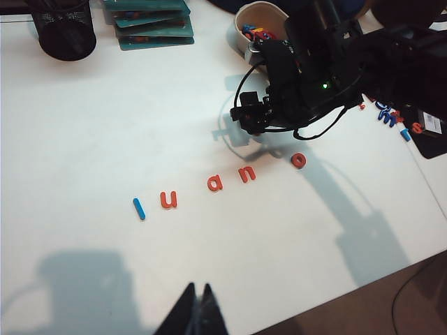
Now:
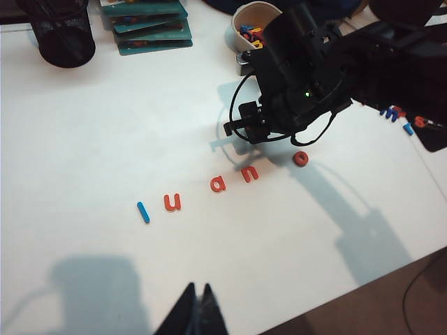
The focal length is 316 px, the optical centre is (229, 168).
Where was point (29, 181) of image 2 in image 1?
[24, 173]
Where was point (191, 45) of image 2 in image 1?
[192, 42]
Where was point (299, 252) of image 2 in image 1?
[294, 254]
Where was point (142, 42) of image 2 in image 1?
[144, 38]
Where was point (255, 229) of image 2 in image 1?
[251, 230]
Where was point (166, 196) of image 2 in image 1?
[163, 193]
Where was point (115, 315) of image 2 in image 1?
[107, 312]
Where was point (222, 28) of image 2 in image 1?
[224, 27]
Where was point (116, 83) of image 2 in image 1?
[116, 78]
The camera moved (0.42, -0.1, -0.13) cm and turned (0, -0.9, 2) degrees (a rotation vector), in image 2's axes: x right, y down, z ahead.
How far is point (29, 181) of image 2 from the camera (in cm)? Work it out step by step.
Match in image 1: (24, 173)
Lens distortion: small
With the camera's turn undone = (24, 173) rotated by (0, 0.9, -2) degrees = (31, 180)
Shift in x = 31 − 29 = 2 px, too small to triangulate
Depth by eye ≈ 42.6 cm
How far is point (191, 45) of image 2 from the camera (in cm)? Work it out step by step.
Match in image 1: (192, 42)
Lens distortion: small
With the camera's turn undone = (192, 42) rotated by (0, 0.9, -2) degrees = (193, 44)
Shift in x = 193 − 191 = 2 px, too small to triangulate
Depth by eye ≈ 57.8 cm
